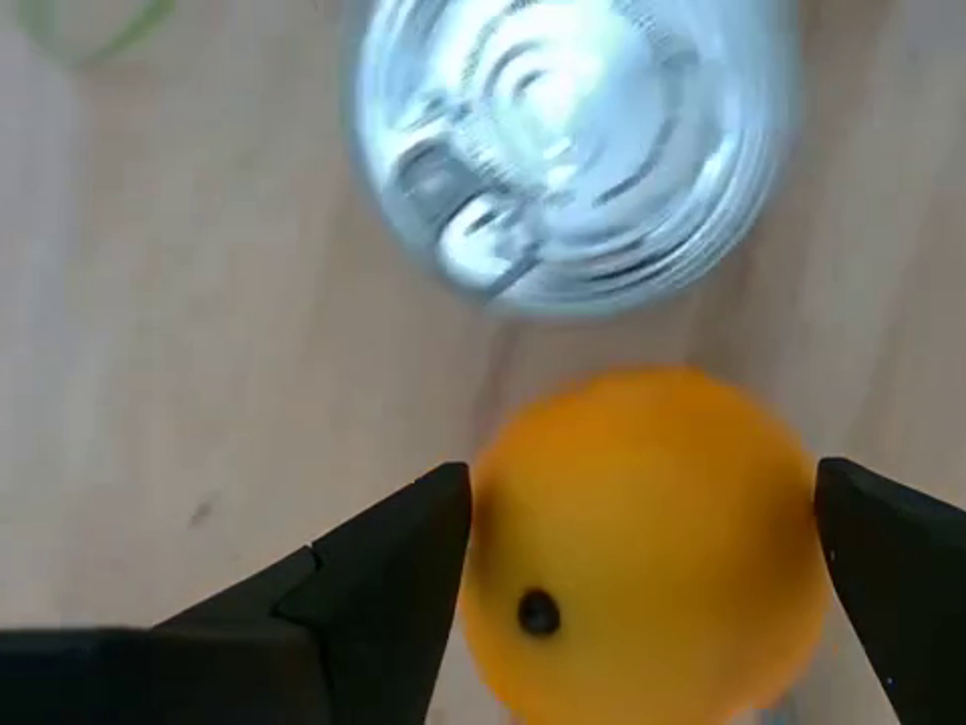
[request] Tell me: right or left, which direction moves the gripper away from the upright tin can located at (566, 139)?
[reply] right
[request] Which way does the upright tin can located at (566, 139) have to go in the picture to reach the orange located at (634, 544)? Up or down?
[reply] down
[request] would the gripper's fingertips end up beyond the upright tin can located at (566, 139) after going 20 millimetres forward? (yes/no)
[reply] no
